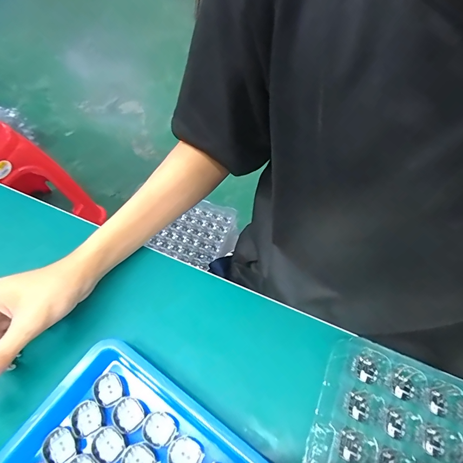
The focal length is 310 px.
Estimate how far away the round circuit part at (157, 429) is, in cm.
26.9
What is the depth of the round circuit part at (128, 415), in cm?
27.5
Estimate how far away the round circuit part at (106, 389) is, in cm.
28.3
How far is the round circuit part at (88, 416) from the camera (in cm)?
27.2
